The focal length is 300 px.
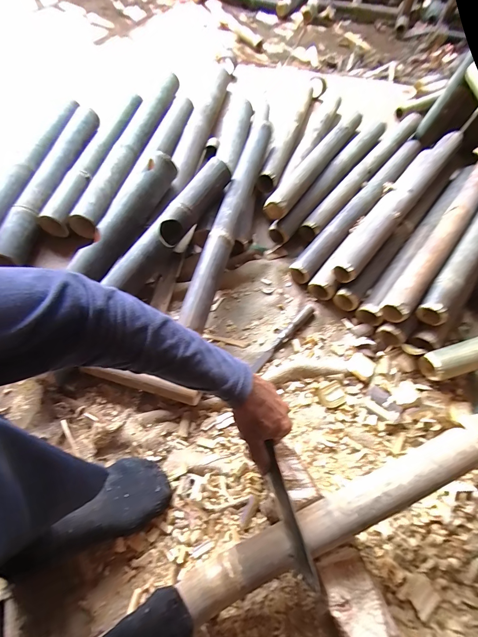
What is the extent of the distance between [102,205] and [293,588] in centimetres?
85.2

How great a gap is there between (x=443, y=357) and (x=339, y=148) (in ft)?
2.178

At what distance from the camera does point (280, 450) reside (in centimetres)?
48.5

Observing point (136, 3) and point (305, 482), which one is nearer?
point (305, 482)

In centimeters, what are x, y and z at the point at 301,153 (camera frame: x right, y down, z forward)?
(18.4, -48.8, 87.5)

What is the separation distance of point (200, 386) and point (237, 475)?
0.784 feet

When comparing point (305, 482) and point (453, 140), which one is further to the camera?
point (453, 140)

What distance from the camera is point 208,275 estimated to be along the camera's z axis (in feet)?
1.961

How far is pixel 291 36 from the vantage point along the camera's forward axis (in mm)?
1712

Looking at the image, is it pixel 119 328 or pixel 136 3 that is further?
pixel 136 3

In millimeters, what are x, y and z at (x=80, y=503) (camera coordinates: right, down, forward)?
(-183, 214, 340)

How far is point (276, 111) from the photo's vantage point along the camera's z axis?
40.25 inches

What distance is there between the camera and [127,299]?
33.2cm

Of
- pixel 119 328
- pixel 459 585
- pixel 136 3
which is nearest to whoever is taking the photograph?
pixel 119 328

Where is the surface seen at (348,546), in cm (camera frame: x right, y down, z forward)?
(15.8, 32.9, 42.5)

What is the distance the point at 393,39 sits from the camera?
5.803ft

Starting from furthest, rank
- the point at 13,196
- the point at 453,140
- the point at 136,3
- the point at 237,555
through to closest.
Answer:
the point at 136,3 → the point at 453,140 → the point at 13,196 → the point at 237,555

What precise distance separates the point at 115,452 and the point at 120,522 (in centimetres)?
11.3

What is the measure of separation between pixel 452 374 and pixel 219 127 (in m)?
1.014

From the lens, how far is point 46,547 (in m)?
0.400

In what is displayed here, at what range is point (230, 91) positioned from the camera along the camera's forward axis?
104.3 centimetres

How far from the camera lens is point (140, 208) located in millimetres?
675

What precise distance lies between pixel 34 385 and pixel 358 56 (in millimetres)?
2245
